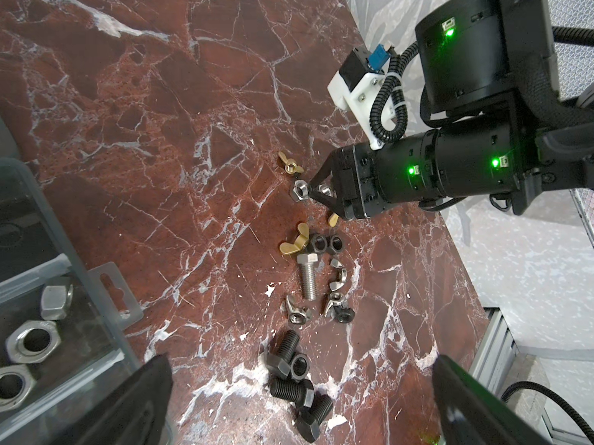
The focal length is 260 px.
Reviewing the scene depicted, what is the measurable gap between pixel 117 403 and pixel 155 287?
0.17m

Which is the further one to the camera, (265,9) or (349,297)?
(265,9)

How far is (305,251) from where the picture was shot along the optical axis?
0.31m

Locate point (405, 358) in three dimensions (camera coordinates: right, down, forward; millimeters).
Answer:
(158, 184, 369)

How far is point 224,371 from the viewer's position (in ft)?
0.79

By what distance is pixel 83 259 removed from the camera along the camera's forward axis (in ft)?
0.67

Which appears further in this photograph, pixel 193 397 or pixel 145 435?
pixel 193 397

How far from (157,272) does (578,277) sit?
0.66 meters

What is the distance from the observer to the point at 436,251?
47.8 centimetres

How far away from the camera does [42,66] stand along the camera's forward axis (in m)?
0.22

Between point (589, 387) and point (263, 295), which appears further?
point (589, 387)

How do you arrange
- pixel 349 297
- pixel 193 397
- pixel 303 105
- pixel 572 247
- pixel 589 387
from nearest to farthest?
1. pixel 193 397
2. pixel 349 297
3. pixel 303 105
4. pixel 572 247
5. pixel 589 387

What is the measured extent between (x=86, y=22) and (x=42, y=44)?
4.5 centimetres

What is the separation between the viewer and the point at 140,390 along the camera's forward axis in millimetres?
78

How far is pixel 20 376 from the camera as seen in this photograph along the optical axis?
16.6 centimetres

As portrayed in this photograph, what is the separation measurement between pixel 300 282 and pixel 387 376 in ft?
0.58

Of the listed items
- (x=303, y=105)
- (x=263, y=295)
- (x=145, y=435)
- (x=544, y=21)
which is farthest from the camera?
(x=303, y=105)

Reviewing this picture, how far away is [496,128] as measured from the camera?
169 millimetres

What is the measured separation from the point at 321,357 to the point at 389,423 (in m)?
0.14

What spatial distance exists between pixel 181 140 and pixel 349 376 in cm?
31.4

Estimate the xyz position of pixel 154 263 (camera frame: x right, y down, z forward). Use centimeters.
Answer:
(-12.5, 3.4, 23.0)

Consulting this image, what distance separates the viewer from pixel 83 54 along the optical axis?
9.41 inches

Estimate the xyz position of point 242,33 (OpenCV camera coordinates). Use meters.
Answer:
(-0.072, -0.235, 0.345)
